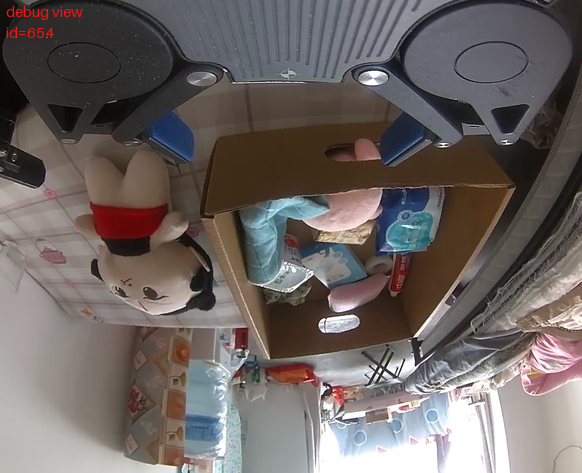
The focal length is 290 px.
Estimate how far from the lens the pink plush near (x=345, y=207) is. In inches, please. 10.5 inches
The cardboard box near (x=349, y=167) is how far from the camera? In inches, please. 8.8 inches
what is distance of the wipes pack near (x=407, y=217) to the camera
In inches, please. 13.0 inches
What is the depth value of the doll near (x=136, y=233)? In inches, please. 10.5 inches
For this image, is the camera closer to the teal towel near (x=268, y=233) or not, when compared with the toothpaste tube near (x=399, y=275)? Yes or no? yes
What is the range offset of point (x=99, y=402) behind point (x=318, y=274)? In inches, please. 6.2 inches
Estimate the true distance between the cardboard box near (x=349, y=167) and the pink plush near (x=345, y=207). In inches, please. 2.0 inches
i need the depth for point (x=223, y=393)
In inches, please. 41.5 inches
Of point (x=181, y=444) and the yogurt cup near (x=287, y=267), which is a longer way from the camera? point (x=181, y=444)
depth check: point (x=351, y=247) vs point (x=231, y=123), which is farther point (x=351, y=247)
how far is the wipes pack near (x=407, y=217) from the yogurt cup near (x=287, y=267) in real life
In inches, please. 6.3 inches
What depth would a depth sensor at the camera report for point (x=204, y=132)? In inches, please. 10.6 inches
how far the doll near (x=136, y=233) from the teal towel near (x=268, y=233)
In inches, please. 5.3 inches
